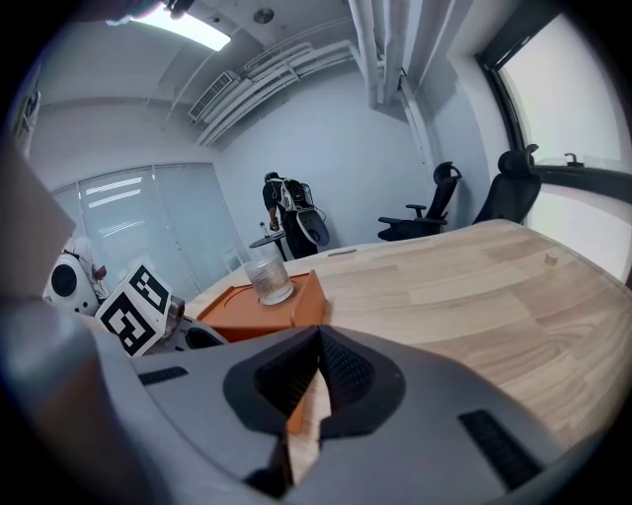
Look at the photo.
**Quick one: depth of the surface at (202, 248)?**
The z-distance from the camera to the surface at (202, 248) is 192 cm.

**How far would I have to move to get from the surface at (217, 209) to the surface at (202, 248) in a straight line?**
Taking depth into account, the surface at (217, 209) and the surface at (202, 248) are 72 cm apart.

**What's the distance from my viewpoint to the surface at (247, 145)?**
Along the camera's viewing axis, the surface at (247, 145) is 203 cm out.

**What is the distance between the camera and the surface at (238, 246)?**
Measured from the camera, the surface at (238, 246) is 252 cm away.

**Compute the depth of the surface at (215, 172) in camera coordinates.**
From the lens, the surface at (215, 172) is about 217 cm away.

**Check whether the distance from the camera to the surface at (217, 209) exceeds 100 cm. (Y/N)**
Y

